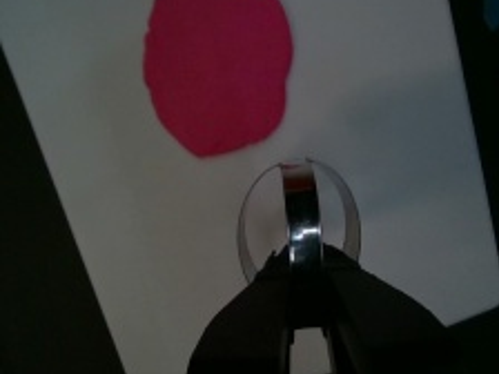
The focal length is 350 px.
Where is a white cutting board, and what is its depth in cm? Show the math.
Location: (377, 90)
Edges: (61, 195), (456, 48)
Span in pixels = sqrt((456 - 61)^2 + (195 - 48)^2) = 421 px
Actual span: about 24.3 cm
Depth = focal length * actual span / span in pixels = 350 * 24.3 / 421 = 20.2 cm
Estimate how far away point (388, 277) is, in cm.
21.5
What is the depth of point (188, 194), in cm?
21.1
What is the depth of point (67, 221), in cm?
21.7
